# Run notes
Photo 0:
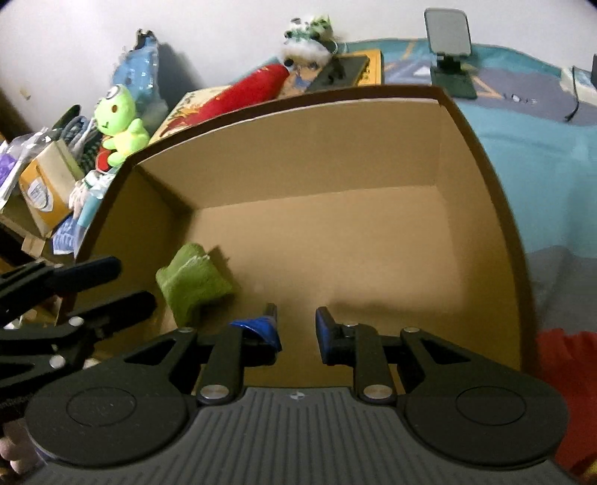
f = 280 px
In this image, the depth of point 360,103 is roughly 18.2 centimeters.
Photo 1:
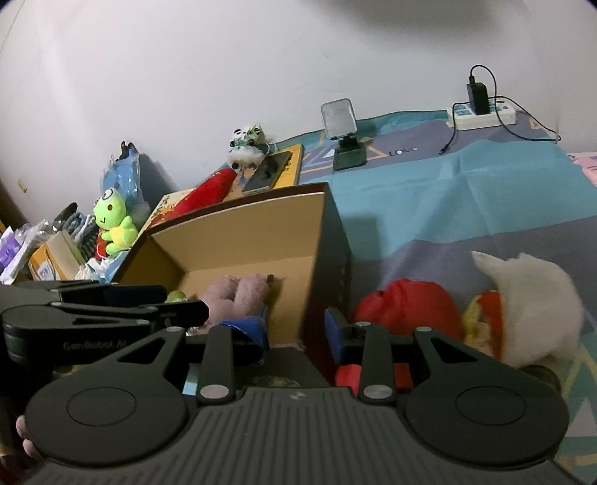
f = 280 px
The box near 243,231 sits 38.1 centimeters from the camera.
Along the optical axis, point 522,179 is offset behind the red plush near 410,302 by 11.9 centimeters.
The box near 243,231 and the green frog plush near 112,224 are 50.2 centimeters apart.
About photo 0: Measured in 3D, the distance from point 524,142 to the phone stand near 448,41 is 18.4 centimeters.
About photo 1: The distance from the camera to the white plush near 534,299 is 14.5 centimeters.
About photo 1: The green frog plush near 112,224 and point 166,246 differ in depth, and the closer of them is point 166,246.
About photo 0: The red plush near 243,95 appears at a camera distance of 39.5 centimeters.
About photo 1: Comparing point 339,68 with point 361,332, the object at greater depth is point 339,68.
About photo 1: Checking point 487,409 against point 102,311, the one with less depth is point 487,409.
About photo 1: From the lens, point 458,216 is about 32.7 centimeters away.
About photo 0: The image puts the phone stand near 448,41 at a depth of 27.4 centimeters.
